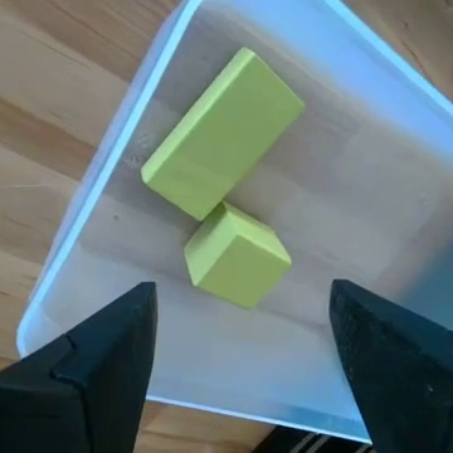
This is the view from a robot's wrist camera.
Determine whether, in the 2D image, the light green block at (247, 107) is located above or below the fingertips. above
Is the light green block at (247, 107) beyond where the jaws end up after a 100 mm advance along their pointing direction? no
